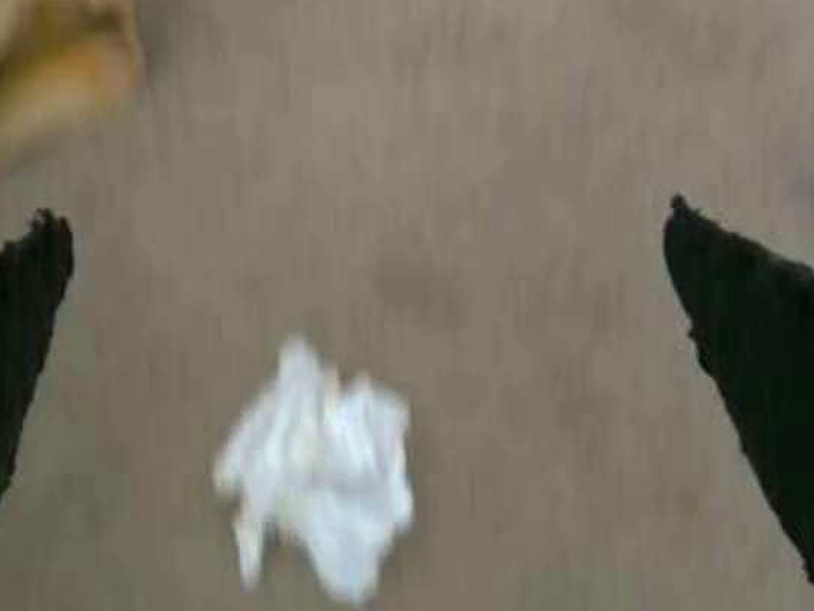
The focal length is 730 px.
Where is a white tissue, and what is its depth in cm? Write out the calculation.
Pixel: (320, 477)
Edge pixels: (228, 434), (401, 536)
Size in pixels = √((401 − 228)² + (536 − 434)²) = 201 px
True size ≈ 11.5 cm
Distance from the camera = focal length × true size ÷ size in pixels = 730 × 11.5 ÷ 201 = 41.8 cm
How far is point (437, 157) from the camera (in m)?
0.523
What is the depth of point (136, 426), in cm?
46.6
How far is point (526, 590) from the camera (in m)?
0.427
